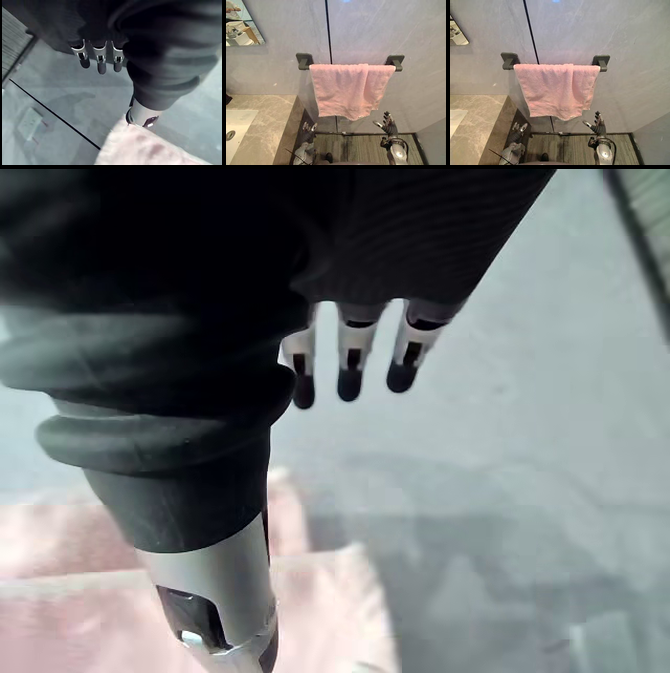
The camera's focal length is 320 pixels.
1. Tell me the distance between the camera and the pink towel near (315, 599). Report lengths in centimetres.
21 cm.
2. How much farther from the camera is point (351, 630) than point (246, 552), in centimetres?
13 cm.
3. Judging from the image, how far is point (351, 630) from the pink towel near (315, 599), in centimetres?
3 cm.
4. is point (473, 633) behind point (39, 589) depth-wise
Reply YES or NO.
YES.
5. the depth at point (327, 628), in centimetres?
21 cm.
